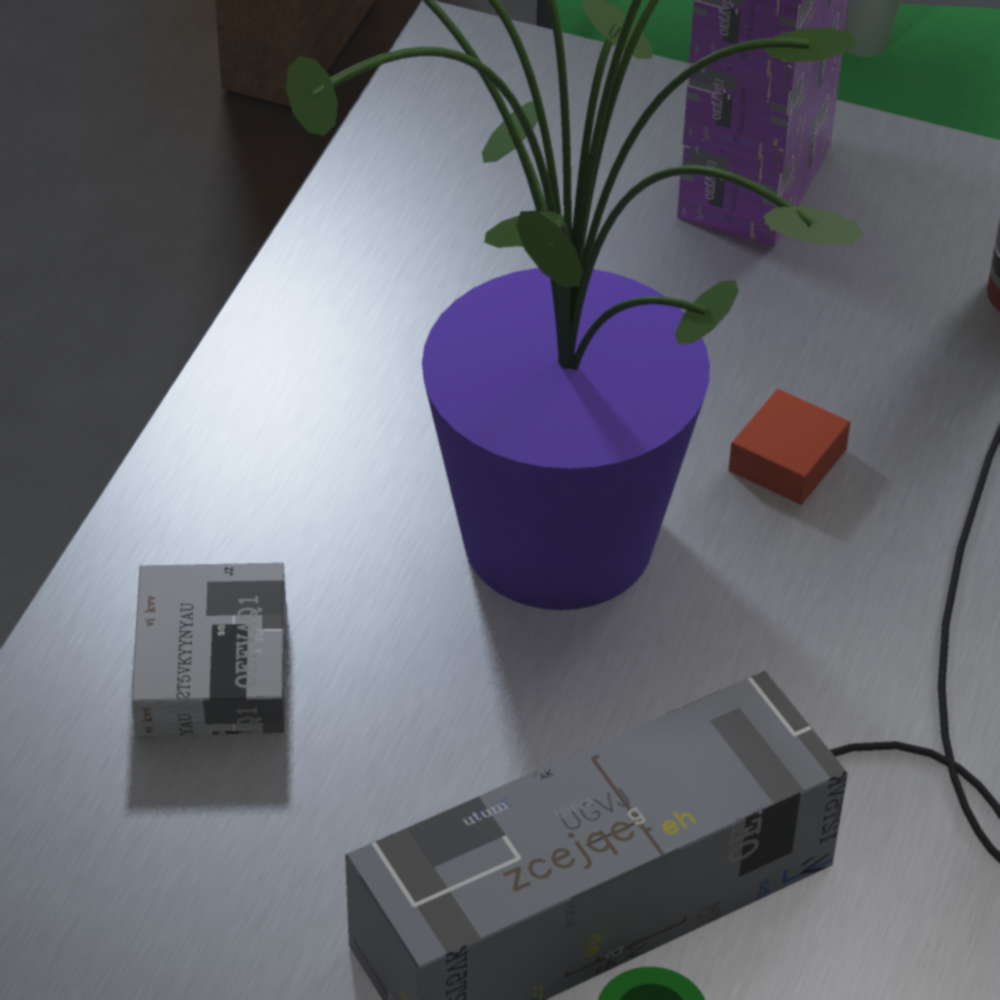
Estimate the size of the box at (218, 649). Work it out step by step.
Real span ≈ 7.3 cm
Edges: (134, 649), (284, 649)
Span in pixels = 284 - 134 = 150 px
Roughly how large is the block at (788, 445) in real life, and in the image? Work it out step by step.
Real span ≈ 5.3 cm
Edges: (768, 489), (808, 403)
Span in pixels = sqrt((808 - 768)^2 + (489 - 403)^2) = 95 px
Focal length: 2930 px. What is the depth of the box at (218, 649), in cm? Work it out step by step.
Depth = focal length * real span / span in pixels = 2930 * 7.3 / 150 = 142.6 cm
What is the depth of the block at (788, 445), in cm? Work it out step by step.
Depth = focal length * real span / span in pixels = 2930 * 5.3 / 95 = 163.5 cm
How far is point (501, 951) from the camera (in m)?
1.271
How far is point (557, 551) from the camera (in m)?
1.433
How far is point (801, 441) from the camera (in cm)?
153.1
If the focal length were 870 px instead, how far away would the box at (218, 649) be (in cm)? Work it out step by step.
Depth = focal length * real span / span in pixels = 870 * 7.3 / 150 = 42.3 cm
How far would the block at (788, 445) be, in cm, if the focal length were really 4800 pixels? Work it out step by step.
Depth = focal length * real span / span in pixels = 4800 * 5.3 / 95 = 267.8 cm
